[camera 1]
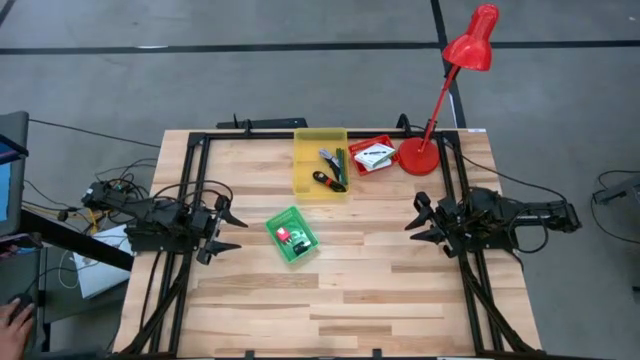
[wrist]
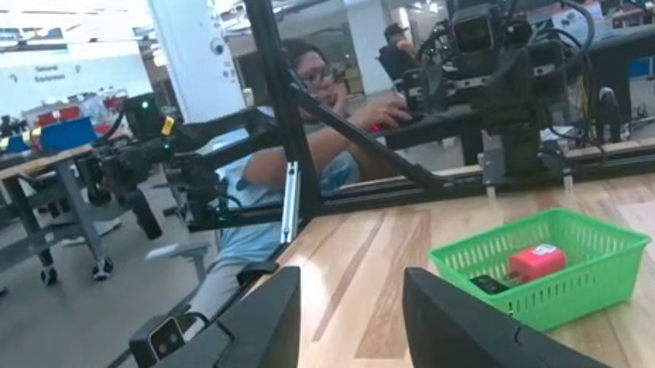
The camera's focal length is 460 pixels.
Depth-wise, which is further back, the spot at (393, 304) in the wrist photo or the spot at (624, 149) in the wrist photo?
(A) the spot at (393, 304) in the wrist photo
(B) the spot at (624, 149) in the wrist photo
(B) the spot at (624, 149) in the wrist photo
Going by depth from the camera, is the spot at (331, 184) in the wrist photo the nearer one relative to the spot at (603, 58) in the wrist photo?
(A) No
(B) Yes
(B) Yes
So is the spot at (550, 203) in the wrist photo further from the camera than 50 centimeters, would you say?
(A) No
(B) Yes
(B) Yes
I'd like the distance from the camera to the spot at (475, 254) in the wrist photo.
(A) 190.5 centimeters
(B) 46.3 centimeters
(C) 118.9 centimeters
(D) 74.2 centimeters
(B) 46.3 centimeters
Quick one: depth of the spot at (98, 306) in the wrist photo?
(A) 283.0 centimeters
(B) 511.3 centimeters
(A) 283.0 centimeters
